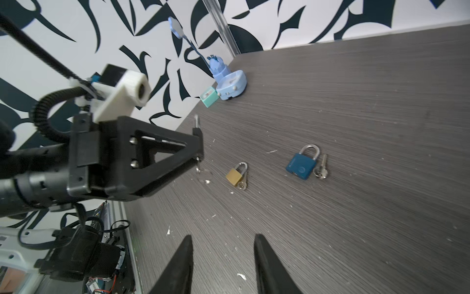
1. If I want to set a napkin beside the small key at column 320, row 172 on the side away from the brass padlock at column 234, row 176, which side of the small key at column 320, row 172 is that in the image, left or right?
right
2. Would a small move of the gripper to the camera's left take it farther from the small key at column 320, row 172?
yes
